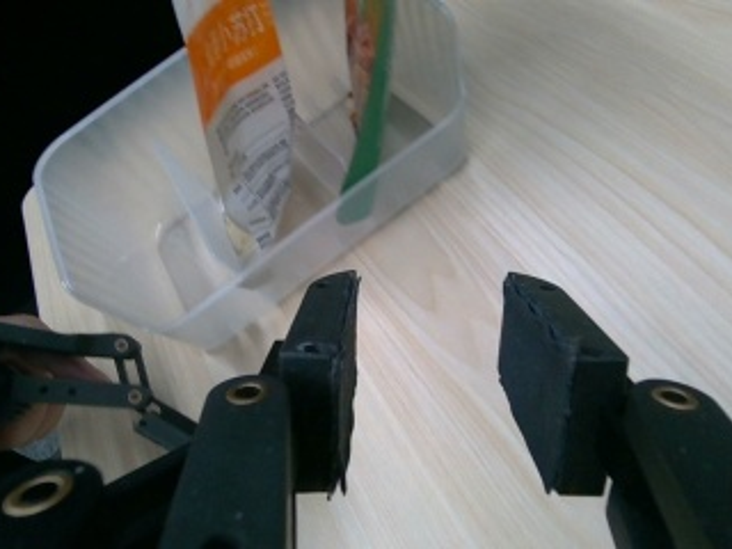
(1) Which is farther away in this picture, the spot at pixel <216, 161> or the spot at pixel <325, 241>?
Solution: My answer is the spot at pixel <325, 241>.
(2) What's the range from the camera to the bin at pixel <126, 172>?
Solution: Somewhere near 13.4 inches.
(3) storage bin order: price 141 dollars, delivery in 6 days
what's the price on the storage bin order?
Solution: 141 dollars
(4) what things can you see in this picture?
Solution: there's a clear bin holding a couple of packets, a light tabletop, black gripper jaws, and part of another black gripper or linkage on the left.
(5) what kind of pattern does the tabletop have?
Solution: it has a pale, streaky wood grain pattern.
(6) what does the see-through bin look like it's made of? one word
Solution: plastic
